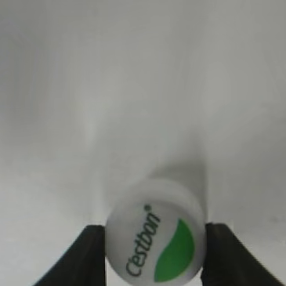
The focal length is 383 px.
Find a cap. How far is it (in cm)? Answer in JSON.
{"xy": [155, 244], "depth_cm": 11.3}
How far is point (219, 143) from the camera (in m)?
0.11
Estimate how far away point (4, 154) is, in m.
0.12
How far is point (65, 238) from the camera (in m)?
0.13
